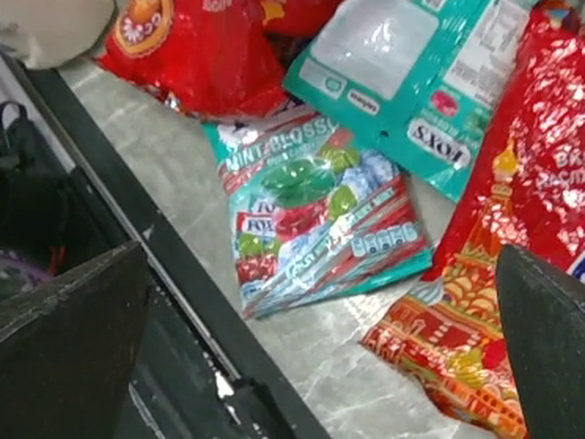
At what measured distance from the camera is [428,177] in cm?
38.5

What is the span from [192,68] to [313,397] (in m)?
0.232

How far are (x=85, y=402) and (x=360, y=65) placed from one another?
0.291 m

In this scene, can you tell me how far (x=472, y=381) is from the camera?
1.040 ft

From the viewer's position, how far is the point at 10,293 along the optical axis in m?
0.540

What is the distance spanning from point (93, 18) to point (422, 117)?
314mm

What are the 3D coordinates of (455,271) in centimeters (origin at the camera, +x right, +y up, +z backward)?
(9.7, -3.1, -36.6)

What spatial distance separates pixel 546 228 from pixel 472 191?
1.96 inches

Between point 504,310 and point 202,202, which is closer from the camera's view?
point 504,310

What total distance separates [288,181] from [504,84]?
0.149 metres

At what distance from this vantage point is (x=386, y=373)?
388 mm

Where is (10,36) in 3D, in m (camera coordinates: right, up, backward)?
(-0.226, 0.146, -0.505)

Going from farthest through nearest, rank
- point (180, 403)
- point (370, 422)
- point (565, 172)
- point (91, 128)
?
point (91, 128)
point (180, 403)
point (370, 422)
point (565, 172)

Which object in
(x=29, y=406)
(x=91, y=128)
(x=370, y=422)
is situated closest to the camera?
(x=29, y=406)

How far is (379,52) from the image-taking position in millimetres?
364

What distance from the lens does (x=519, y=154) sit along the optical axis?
33.5cm

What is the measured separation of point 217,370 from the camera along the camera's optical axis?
0.444m

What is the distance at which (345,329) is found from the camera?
1.328ft

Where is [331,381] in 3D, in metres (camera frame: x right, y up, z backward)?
(0.025, -0.104, -0.404)

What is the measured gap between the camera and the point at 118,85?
531 mm

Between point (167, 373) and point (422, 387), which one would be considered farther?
point (167, 373)

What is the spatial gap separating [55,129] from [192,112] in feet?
0.600

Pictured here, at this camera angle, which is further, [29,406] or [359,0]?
[359,0]
